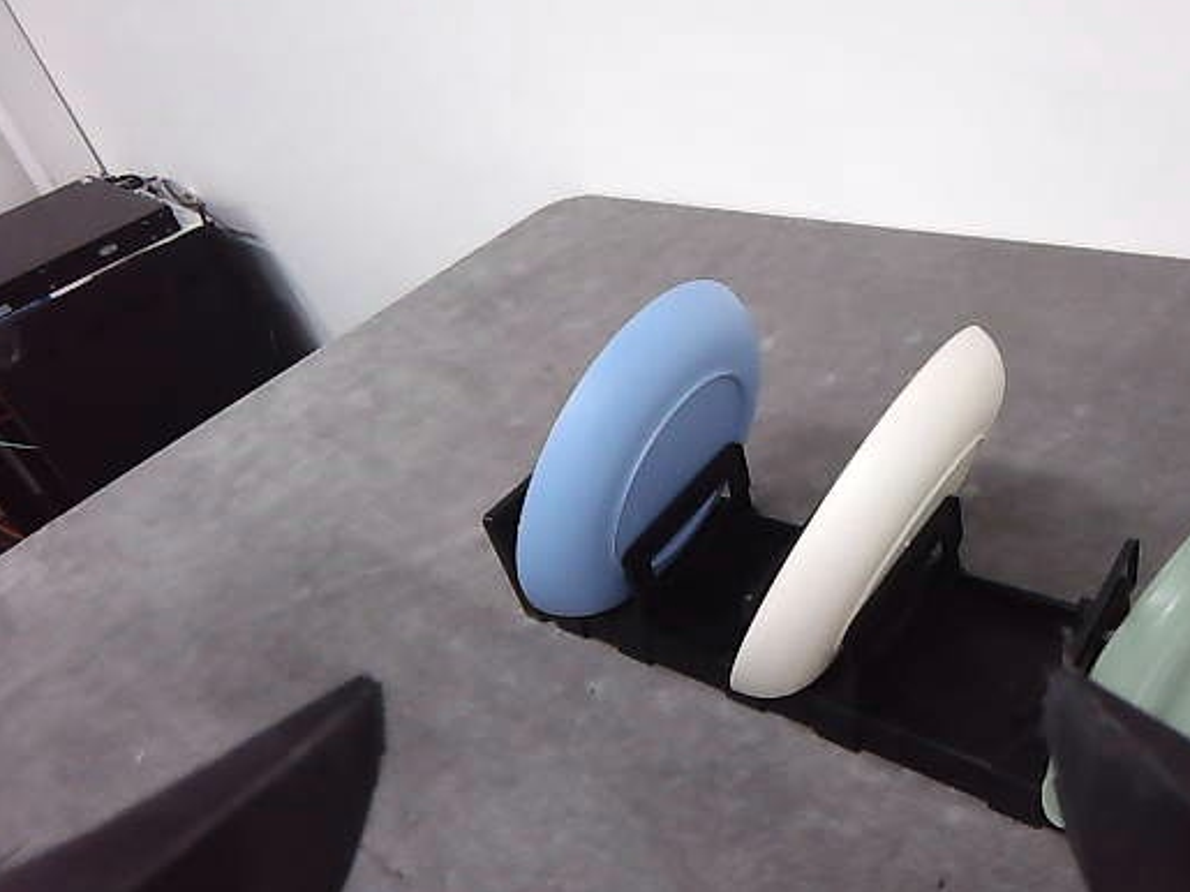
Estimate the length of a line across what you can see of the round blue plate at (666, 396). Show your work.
Real size ≈ 18.2 cm
Opposite edges: (525, 595), (739, 303)
Apparent size = sqrt((739 - 525)^2 + (595 - 303)^2) = 362 px
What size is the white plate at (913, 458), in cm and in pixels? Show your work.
Real size ≈ 17.4 cm
Opposite edges: (745, 692), (996, 346)
Apparent size = sqrt((996 - 745)^2 + (692 - 346)^2) = 427 px
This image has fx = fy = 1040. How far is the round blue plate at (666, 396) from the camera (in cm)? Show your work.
Distance = focal length * real size / apparent size = 1040 * 18.2 / 362 = 52.3 cm
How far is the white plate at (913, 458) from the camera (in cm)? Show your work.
Distance = focal length * real size / apparent size = 1040 * 17.4 / 427 = 42.4 cm
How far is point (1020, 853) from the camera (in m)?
0.443
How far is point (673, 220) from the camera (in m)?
1.035
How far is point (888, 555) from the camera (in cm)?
40.8
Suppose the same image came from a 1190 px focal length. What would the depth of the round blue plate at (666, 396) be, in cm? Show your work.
Distance = focal length * real size / apparent size = 1190 * 18.2 / 362 = 59.8 cm
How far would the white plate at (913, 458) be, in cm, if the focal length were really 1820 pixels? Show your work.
Distance = focal length * real size / apparent size = 1820 * 17.4 / 427 = 74.2 cm
